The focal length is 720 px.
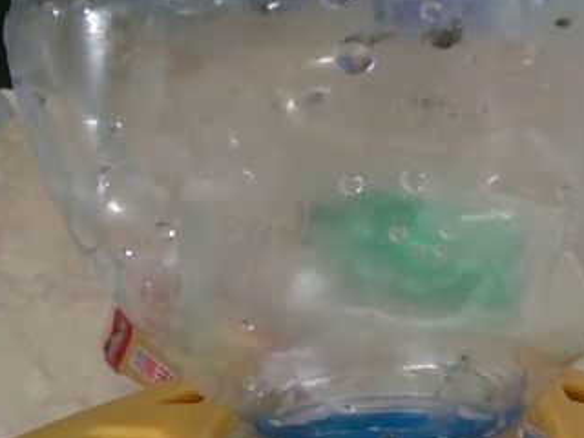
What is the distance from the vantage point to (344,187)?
0.072m

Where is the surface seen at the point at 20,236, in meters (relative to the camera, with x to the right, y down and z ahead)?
(-0.204, 0.011, 0.582)

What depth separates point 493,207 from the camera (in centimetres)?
7.2

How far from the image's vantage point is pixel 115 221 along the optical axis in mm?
78

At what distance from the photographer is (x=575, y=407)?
0.077 metres

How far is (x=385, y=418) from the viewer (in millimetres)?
68

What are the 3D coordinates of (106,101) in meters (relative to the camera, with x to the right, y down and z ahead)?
(-0.019, -0.012, 0.076)

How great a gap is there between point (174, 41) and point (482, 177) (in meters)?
0.035

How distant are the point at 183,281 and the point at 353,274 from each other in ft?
0.057

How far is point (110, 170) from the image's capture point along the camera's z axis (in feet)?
0.254

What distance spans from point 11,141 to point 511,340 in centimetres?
65.5

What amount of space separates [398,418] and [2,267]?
543 mm

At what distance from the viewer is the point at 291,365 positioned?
72 millimetres

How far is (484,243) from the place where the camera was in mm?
72

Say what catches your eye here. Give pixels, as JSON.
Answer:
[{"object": "blue-labelled clear bottle", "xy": [354, 70]}]
